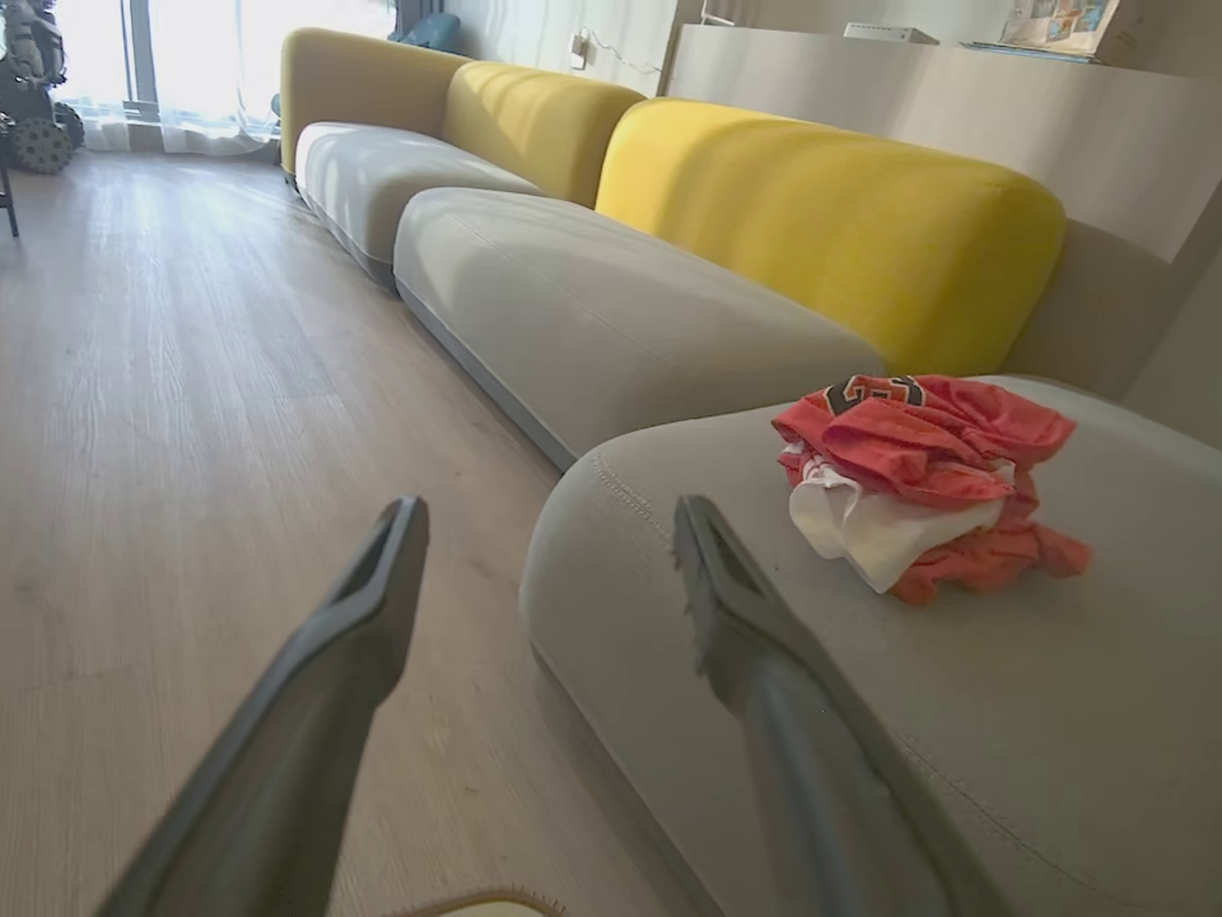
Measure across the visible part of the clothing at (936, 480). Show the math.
Real span ≈ 19.0 cm
Edge pixels: (789, 508), (1044, 460)
Apparent span = sqrt((1044 - 789)^2 + (508 - 460)^2) = 259 px
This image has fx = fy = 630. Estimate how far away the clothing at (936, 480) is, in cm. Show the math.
Depth = focal length * real span / apparent span = 630 * 19.0 / 259 = 46.2 cm
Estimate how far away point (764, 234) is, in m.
1.341
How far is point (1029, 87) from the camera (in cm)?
117.2
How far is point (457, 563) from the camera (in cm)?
90.9
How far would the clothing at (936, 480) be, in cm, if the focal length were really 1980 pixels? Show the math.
Depth = focal length * real span / apparent span = 1980 * 19.0 / 259 = 145.3 cm
